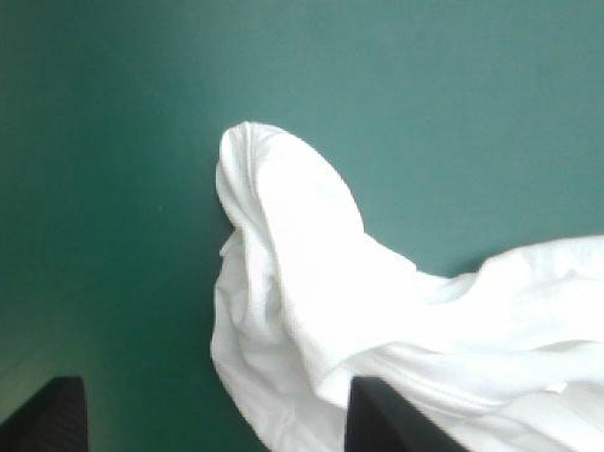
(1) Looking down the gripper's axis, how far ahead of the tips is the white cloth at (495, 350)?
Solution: 5.2 inches
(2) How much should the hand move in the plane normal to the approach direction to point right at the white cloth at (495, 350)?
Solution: right: 4.8 inches, then down: 2.3 inches
